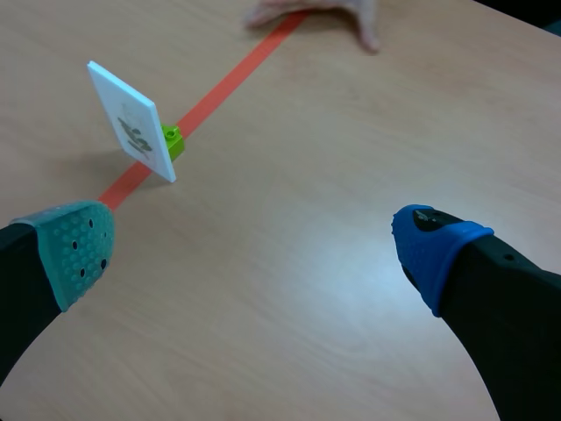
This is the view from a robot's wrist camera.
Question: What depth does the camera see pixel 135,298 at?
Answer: Roughly 27.2 centimetres from the viewpoint.

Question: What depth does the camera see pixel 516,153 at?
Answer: Roughly 38.4 centimetres from the viewpoint.

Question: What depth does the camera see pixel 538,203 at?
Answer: Roughly 35.6 centimetres from the viewpoint.

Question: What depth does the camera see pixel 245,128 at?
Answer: Roughly 36.0 centimetres from the viewpoint.

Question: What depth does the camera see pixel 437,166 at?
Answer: Roughly 36.4 centimetres from the viewpoint.

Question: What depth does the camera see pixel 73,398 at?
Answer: Roughly 23.7 centimetres from the viewpoint.

